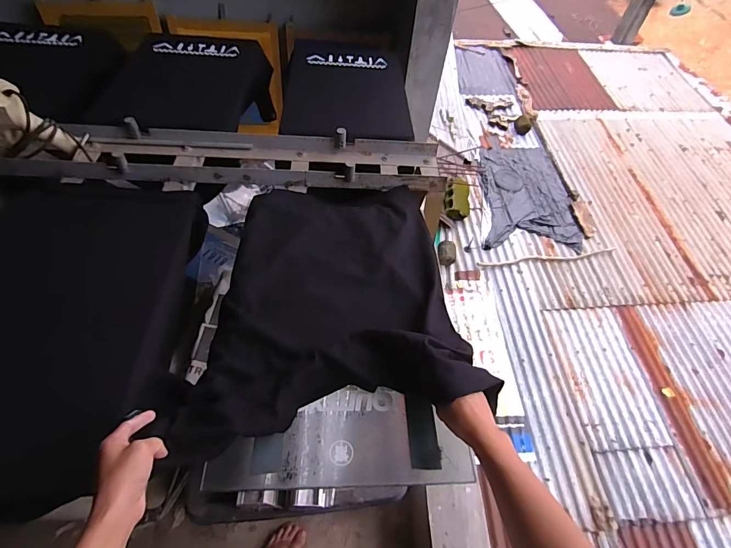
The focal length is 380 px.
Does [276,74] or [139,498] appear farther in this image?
[276,74]

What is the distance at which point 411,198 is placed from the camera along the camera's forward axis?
1.00 m

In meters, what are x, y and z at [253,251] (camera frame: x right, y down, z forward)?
(-0.242, -0.049, 0.830)

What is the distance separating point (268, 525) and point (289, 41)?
230.6cm

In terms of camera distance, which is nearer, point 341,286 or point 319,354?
point 319,354

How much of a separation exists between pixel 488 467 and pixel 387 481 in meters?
0.66

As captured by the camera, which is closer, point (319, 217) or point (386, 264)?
point (386, 264)

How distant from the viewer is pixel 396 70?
1.51 m

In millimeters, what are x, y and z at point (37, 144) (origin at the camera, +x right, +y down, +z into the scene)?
(-829, -328, 968)

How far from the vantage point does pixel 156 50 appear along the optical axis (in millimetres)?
1488

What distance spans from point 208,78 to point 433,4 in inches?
39.20

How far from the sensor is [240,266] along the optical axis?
0.80m

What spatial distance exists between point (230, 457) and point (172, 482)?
1.986 ft

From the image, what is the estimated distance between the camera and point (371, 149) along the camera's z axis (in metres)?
1.12

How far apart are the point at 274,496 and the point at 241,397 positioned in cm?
54.2

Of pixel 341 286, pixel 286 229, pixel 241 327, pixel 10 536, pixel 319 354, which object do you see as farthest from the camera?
pixel 10 536

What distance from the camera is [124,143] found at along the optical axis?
109.0 centimetres

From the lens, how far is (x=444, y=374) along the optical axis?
1.920 feet

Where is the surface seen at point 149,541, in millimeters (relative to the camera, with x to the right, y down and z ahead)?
(-734, 909, 1303)

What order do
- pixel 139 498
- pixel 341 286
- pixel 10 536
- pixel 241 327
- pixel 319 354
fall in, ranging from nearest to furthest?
pixel 139 498, pixel 319 354, pixel 241 327, pixel 341 286, pixel 10 536

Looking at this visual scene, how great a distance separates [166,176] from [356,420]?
0.84 meters

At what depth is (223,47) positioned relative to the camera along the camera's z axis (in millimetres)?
1526

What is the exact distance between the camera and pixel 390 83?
4.698ft
